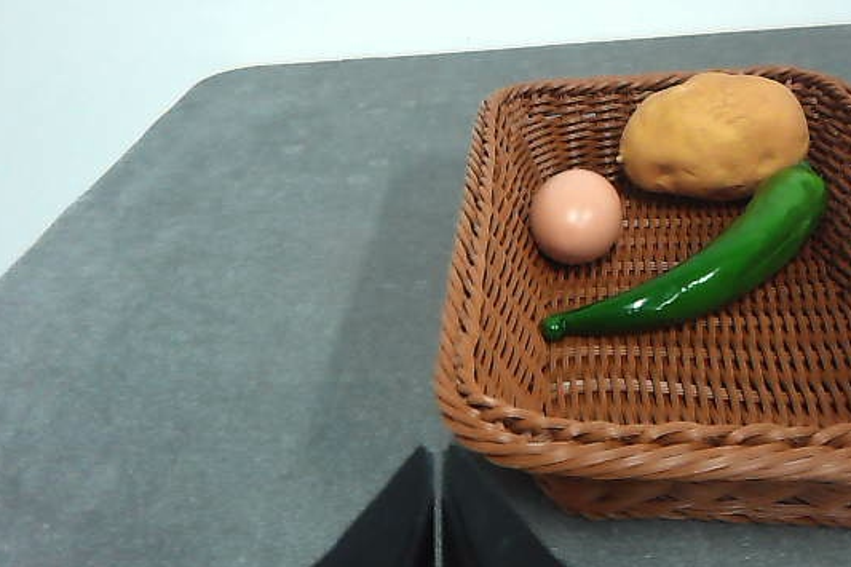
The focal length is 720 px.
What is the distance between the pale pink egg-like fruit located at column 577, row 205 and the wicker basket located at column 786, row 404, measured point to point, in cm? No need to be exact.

12 centimeters

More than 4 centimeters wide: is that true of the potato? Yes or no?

Yes

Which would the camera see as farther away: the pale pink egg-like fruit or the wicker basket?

The pale pink egg-like fruit

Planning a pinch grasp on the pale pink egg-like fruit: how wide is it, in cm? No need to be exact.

4 centimeters

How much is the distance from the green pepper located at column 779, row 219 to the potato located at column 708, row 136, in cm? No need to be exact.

6 centimeters

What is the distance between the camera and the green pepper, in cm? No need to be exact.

32 centimeters

